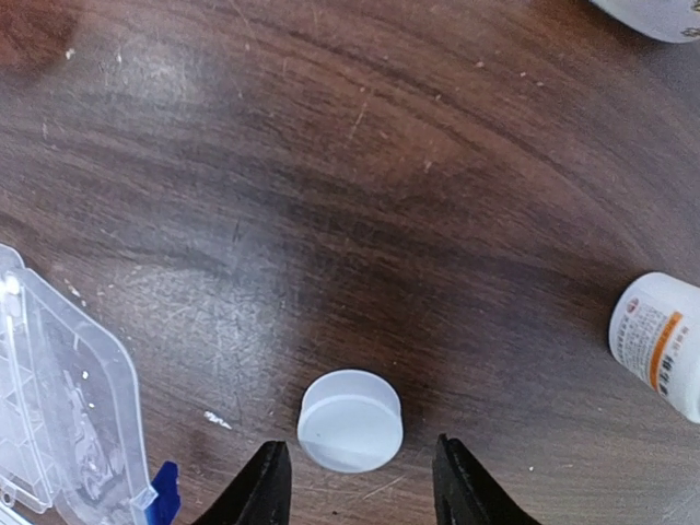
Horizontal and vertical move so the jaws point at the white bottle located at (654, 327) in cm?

right: 7.9 cm and up: 4.0 cm

